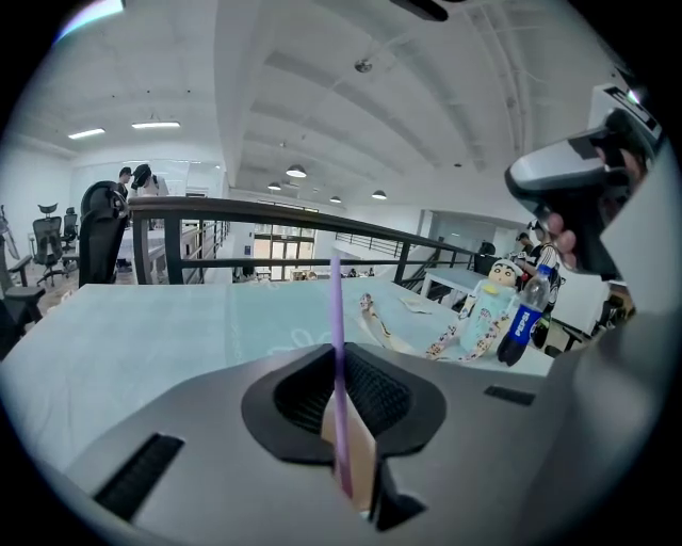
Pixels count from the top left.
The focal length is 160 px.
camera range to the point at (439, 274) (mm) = 1258
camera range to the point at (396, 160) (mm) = 4649
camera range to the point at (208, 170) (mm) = 3265
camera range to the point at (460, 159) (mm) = 3447
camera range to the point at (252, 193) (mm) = 5668
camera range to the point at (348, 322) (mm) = 396
